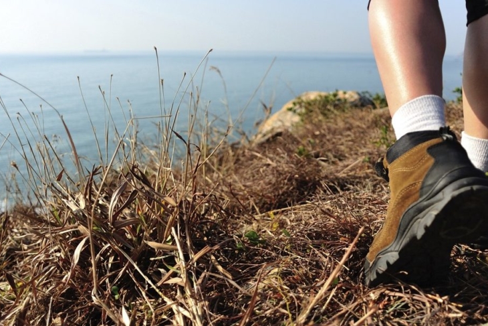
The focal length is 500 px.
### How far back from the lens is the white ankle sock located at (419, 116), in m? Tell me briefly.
The depth is 0.754 m.

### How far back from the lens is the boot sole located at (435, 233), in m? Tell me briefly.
It's about 0.670 m away.

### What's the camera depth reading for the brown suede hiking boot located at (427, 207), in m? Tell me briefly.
Roughly 0.670 m from the viewpoint.

